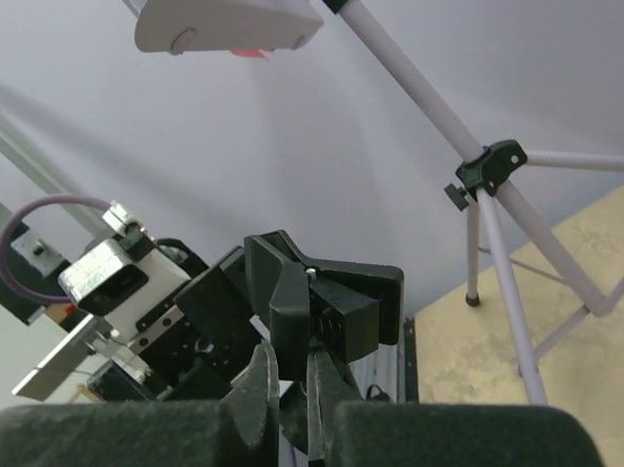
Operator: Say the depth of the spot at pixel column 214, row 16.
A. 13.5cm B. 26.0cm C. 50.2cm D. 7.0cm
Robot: B
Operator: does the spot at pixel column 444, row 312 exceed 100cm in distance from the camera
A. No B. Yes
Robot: A
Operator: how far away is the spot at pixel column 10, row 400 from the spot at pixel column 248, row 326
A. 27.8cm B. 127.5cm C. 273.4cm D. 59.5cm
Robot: C
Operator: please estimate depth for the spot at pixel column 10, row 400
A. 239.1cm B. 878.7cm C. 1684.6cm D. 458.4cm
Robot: A
